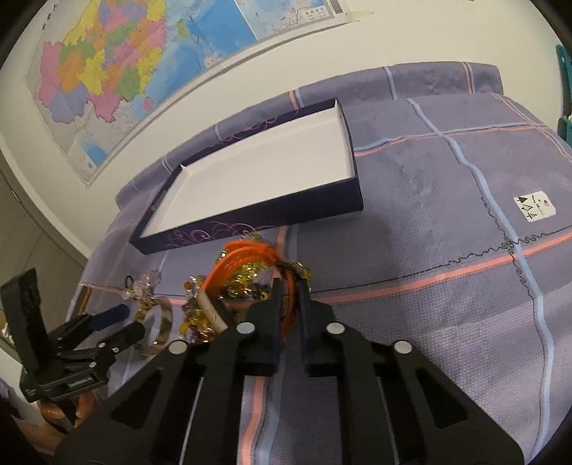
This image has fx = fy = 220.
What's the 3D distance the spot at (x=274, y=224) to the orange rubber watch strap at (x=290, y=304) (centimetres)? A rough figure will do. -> 8 cm
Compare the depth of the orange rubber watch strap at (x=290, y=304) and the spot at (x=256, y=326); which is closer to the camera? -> The spot at (x=256, y=326)
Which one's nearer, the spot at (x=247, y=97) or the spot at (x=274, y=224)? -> The spot at (x=274, y=224)
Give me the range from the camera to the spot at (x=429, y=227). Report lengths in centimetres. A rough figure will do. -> 12 cm
